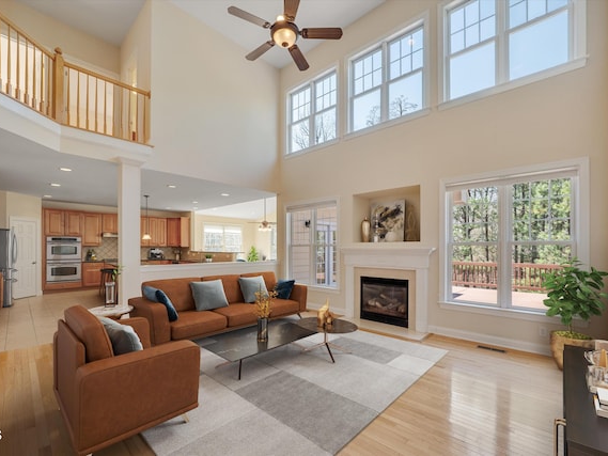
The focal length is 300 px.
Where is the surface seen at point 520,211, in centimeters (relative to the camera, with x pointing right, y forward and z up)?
(286, 384, 21)

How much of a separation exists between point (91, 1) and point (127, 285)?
511cm

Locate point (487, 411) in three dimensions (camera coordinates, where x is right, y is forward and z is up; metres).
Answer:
(1.50, 2.39, -1.50)

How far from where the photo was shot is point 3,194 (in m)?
6.81

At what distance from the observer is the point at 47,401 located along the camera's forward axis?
259cm

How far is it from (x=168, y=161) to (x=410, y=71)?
4361mm

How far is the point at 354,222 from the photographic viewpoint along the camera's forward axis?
5.55 metres

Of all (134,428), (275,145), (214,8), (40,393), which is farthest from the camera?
(275,145)

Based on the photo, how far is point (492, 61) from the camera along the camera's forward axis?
4060 mm

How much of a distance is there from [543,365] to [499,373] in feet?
1.98

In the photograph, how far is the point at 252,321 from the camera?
14.2 ft

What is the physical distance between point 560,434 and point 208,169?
5.73m

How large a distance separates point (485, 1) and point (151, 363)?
587 centimetres

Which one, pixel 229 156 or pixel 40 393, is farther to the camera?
pixel 229 156

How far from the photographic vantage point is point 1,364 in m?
3.35

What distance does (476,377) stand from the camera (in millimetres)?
2974

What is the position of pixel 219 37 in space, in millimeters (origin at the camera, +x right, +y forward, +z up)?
(-1663, 5893, 3768)

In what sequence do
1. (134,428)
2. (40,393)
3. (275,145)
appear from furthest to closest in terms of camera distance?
(275,145) → (40,393) → (134,428)

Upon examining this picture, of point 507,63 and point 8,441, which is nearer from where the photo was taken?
point 8,441

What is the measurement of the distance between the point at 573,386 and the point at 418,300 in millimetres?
2799

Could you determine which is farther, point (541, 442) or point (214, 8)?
point (214, 8)

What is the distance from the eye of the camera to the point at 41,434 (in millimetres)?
2145

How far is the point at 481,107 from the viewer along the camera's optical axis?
4.06 meters
